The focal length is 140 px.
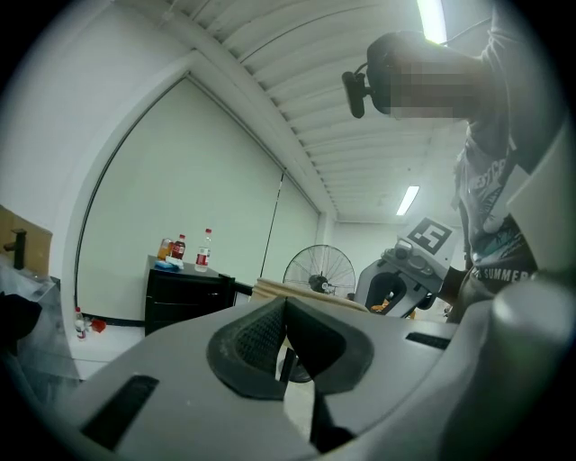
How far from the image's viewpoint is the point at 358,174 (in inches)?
85.86

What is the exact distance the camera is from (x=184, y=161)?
32.94 inches

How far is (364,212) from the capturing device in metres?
3.422

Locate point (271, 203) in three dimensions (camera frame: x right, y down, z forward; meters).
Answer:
(-0.214, -0.343, 1.770)

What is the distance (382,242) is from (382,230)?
37.4cm

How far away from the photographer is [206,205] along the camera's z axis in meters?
1.034

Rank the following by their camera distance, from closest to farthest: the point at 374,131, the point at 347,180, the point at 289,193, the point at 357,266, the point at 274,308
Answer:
the point at 274,308, the point at 374,131, the point at 289,193, the point at 347,180, the point at 357,266

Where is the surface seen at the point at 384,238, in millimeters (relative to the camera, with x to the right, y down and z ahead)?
(2731, 236, 3341)

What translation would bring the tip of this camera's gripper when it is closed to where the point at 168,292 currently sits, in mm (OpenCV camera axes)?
(-483, 197, 302)

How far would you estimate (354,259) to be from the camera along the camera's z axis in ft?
11.292

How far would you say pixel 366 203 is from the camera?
117.40 inches

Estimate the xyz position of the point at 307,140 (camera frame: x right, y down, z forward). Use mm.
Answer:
(289, -1299, 1766)

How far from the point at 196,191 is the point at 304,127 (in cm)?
154.6

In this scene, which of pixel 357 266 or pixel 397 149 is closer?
pixel 397 149

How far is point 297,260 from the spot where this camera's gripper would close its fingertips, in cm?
126.8

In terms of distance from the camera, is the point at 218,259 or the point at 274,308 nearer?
the point at 274,308

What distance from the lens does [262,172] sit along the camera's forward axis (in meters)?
1.608

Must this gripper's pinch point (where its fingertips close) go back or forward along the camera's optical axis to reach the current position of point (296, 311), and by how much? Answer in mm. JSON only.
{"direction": "back", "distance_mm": 25}

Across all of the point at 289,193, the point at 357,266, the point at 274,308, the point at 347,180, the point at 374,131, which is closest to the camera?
the point at 274,308

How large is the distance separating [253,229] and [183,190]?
0.814 m

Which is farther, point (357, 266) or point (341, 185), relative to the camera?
point (357, 266)

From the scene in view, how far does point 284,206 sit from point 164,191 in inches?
60.92

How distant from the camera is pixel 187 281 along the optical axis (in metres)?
0.456

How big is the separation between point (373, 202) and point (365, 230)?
3.337ft

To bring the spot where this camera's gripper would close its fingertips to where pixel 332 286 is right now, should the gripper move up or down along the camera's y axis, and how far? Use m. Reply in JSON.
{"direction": "down", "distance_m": 0.484}

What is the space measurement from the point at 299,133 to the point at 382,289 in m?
2.062

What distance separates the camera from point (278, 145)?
159.5cm
